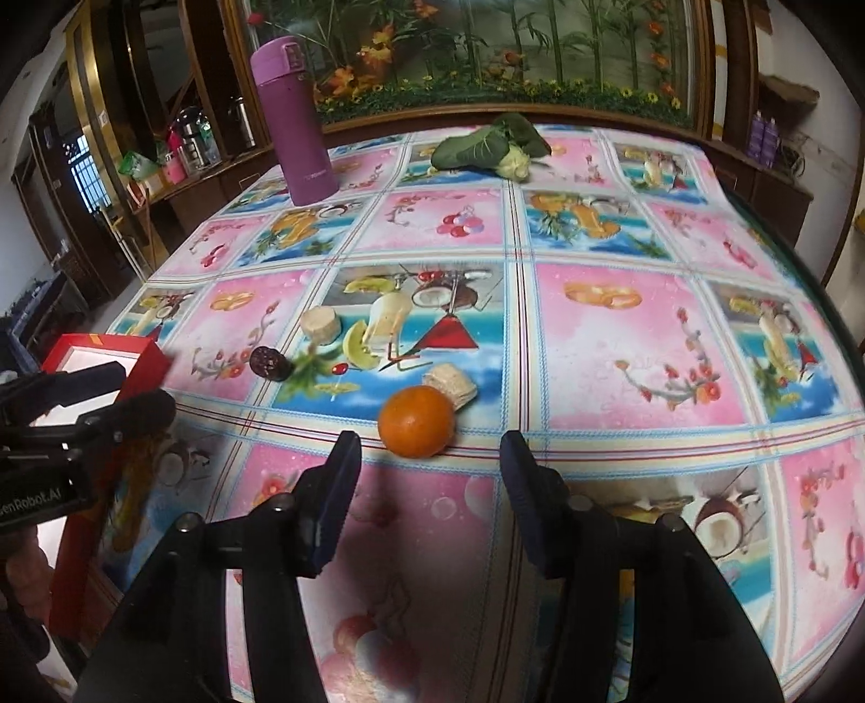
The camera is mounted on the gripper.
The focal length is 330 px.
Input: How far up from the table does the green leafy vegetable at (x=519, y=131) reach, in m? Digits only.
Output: 0.073
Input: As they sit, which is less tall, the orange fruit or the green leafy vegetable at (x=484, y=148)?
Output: orange fruit
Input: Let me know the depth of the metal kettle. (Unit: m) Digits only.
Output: 1.033
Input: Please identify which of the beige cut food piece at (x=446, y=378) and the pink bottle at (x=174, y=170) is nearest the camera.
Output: beige cut food piece
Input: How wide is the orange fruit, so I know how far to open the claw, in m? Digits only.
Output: 0.031
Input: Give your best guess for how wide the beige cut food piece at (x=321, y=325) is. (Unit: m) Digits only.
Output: 0.023
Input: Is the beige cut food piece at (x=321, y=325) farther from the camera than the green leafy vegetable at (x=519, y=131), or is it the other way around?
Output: green leafy vegetable
